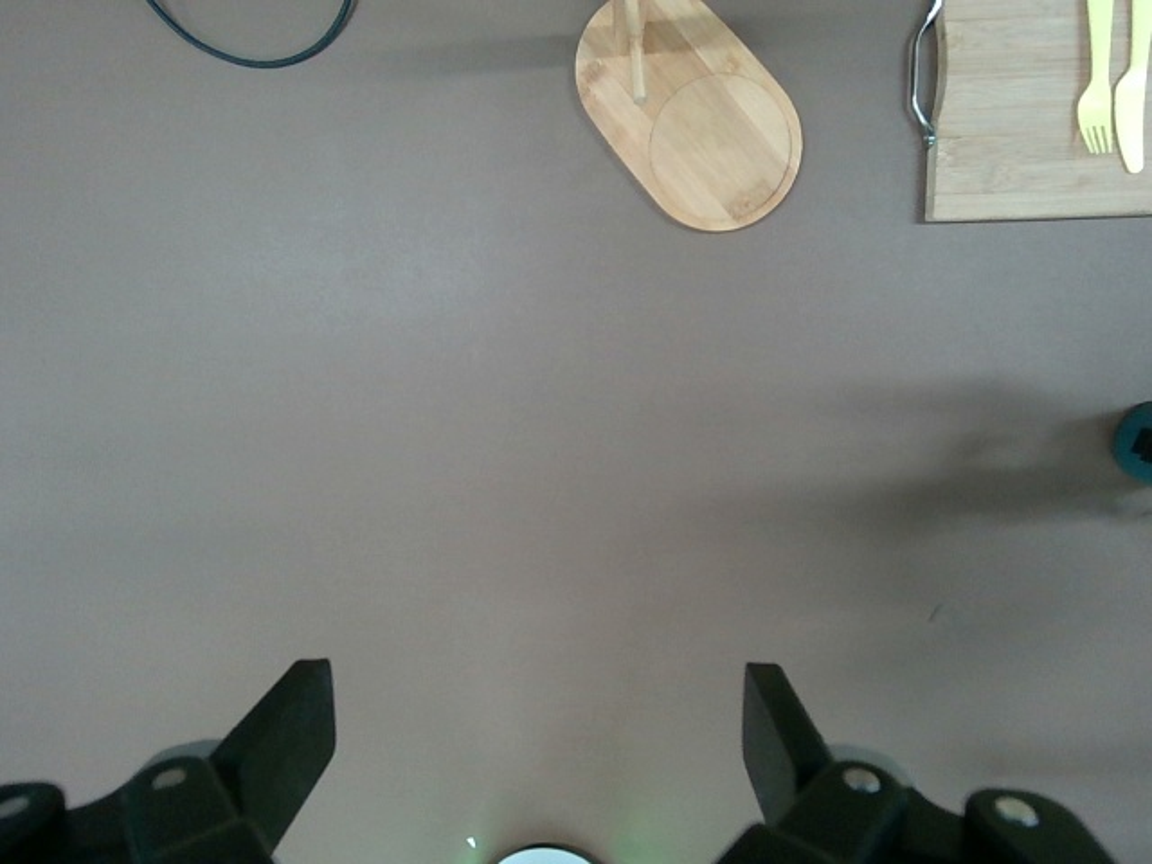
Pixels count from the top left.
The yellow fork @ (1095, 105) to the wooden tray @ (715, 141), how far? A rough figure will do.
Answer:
30 centimetres
